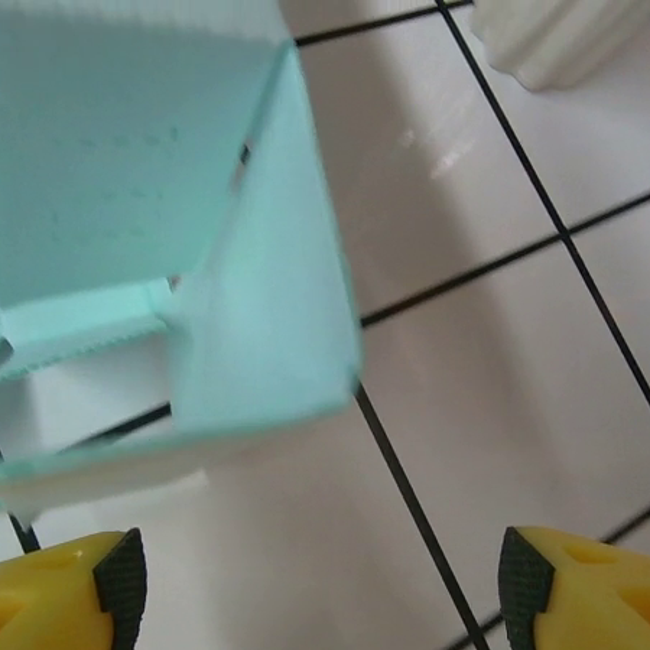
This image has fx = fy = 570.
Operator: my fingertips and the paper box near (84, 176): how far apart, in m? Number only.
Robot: 0.07
